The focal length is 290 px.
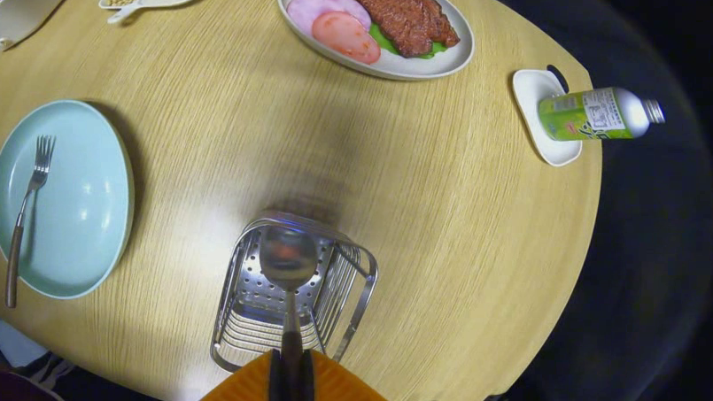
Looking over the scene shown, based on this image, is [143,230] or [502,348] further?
[502,348]

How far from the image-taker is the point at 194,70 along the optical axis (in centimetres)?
20.6

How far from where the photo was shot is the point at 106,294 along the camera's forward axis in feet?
0.603

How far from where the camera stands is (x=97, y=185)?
0.177m

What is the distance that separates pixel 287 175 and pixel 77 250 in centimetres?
21.6

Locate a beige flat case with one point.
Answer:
(24, 3)

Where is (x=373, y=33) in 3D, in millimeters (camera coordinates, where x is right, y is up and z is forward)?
(27, 187, 238)

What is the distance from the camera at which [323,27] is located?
0.718 ft

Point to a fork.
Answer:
(14, 264)

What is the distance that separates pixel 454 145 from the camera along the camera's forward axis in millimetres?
269

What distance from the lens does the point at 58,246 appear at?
162 mm

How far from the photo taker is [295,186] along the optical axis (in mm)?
232

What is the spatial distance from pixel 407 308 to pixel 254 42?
323 mm

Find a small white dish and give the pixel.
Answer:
(529, 88)

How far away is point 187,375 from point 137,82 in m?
0.343

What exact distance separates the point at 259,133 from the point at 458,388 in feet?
1.371

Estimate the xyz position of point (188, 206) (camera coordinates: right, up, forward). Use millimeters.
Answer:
(-136, -3, 209)

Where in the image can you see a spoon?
[288,261]

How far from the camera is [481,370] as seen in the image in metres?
0.302

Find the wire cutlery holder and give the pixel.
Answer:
[250,305]

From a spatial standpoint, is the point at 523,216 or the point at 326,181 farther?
the point at 523,216

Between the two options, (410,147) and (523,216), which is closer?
(410,147)

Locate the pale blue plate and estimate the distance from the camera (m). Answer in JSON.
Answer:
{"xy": [86, 209], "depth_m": 0.174}
